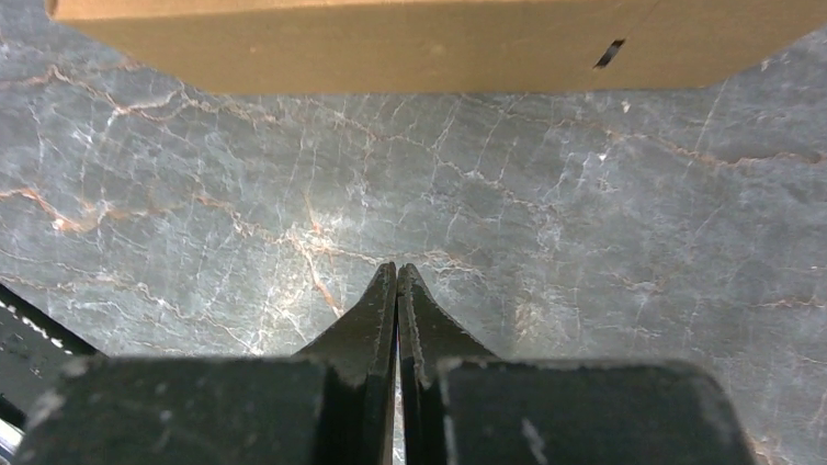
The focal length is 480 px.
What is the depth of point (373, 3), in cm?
12.9
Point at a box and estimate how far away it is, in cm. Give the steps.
Pixel: (251, 23)
Endpoints: (65, 24), (825, 24)
Apparent span = 825 - 65 = 760 px
Real span ~ 22.9 cm
Distance = focal length * real span / apparent span = 480 * 22.9 / 760 = 14.5 cm
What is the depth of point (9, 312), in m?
0.244
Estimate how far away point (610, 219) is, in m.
0.201
